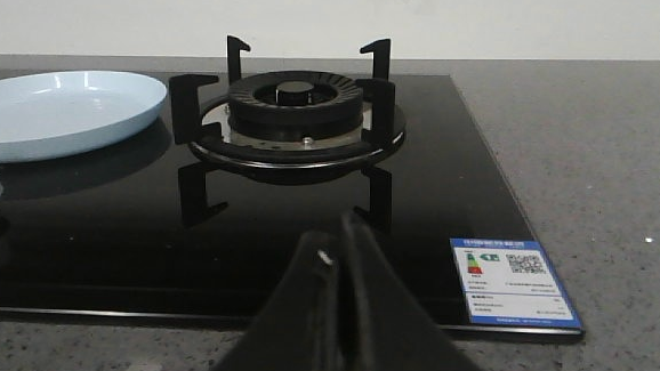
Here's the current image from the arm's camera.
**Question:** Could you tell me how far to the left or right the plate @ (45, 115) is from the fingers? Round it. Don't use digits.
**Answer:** Twenty-five centimetres left.

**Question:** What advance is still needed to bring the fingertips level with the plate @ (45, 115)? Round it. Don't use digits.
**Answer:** Thirty-six centimetres.

